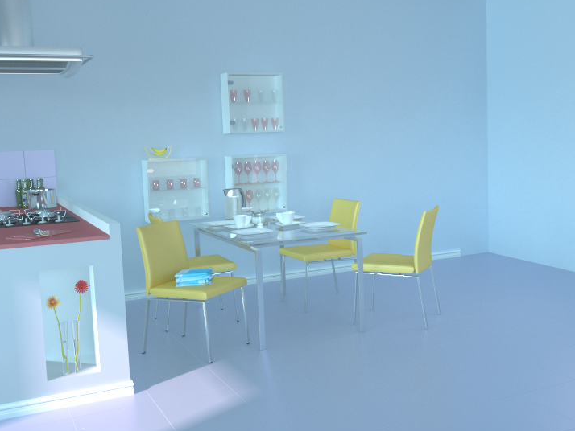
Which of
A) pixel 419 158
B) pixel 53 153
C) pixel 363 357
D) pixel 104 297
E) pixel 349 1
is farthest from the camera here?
pixel 419 158

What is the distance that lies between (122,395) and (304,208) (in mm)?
2791

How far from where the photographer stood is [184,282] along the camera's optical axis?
389 cm

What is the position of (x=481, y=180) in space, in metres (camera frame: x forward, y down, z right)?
(6.53, -0.32, 1.80)

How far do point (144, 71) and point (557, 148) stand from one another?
328 cm

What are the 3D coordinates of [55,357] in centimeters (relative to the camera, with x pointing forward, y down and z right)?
(355, 69, -113)

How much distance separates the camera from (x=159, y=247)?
4012mm

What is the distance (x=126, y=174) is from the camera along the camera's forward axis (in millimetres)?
5223

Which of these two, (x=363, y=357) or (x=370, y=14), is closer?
(x=363, y=357)

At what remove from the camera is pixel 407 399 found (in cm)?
311

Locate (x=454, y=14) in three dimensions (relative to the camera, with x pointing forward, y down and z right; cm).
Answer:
(625, -179, 148)

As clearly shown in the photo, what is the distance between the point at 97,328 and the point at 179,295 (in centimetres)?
59

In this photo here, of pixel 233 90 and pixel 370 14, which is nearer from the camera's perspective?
pixel 233 90

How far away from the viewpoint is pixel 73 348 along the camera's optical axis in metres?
3.58

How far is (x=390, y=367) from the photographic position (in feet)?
11.6

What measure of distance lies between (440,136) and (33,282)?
13.5ft

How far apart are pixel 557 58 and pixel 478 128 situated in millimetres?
1073

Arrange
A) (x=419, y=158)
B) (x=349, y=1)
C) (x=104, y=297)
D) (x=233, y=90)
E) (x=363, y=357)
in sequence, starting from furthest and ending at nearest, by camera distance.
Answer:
(x=419, y=158) > (x=349, y=1) > (x=233, y=90) > (x=363, y=357) > (x=104, y=297)

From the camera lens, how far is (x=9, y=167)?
4.89 m

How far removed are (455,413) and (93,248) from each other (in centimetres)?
172

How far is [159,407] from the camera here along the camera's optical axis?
3.18 meters

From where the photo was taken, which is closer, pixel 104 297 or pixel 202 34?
pixel 104 297

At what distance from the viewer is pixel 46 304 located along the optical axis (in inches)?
138
